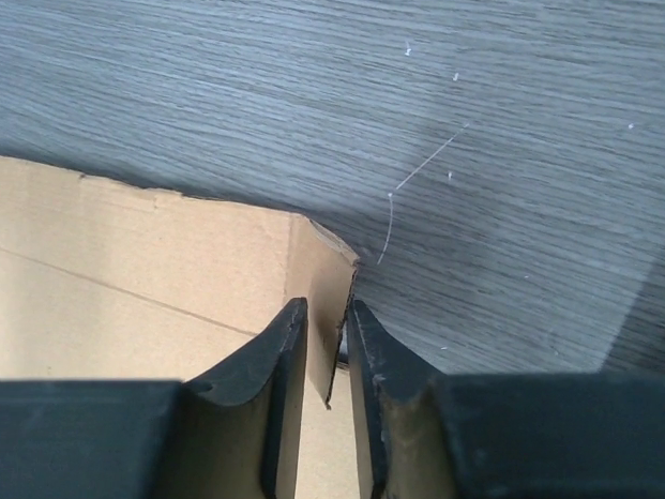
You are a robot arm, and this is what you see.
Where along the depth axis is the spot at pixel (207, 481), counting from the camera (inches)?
1.8 inches

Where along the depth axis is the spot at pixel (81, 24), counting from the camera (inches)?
8.8 inches

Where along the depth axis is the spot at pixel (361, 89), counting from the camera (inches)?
6.5 inches

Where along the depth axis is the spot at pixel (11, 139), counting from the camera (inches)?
10.3 inches

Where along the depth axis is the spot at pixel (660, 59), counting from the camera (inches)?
5.0 inches

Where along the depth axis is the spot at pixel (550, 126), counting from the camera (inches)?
5.5 inches

